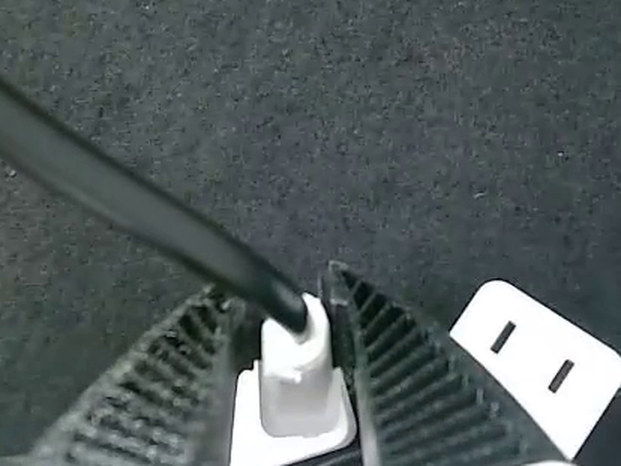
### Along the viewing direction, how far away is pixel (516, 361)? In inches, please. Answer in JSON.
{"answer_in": 4.9}

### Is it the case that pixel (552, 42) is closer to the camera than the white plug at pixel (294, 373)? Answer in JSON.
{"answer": false}

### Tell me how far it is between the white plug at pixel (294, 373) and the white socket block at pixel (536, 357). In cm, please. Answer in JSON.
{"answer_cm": 4.4}

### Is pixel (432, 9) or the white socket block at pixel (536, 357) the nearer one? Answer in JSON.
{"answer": "white socket block at pixel (536, 357)"}

